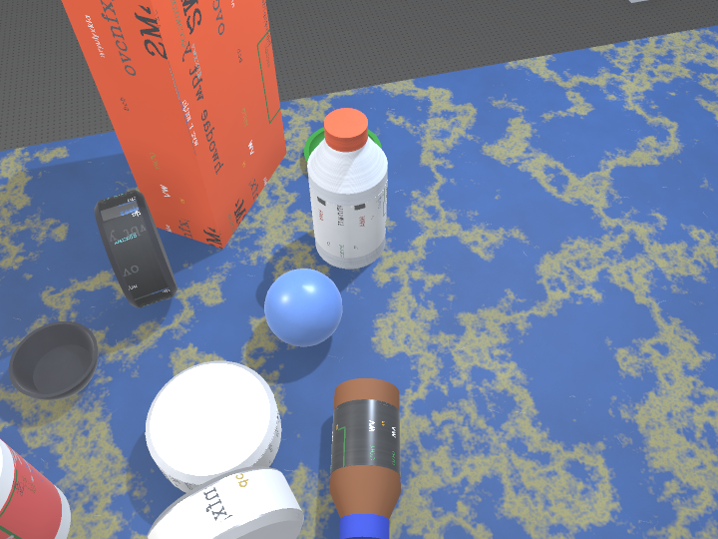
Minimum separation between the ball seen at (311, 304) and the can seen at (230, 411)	1.3 inches
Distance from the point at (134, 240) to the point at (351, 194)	6.1 inches
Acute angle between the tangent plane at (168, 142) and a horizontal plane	90°
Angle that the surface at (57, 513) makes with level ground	90°
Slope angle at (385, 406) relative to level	34°
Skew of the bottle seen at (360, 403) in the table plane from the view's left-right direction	89°
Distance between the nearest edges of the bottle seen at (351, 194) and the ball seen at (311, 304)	1.3 inches
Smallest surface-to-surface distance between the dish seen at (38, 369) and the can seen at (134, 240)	1.3 inches
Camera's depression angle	54°
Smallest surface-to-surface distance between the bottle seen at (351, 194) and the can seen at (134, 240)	4.5 inches
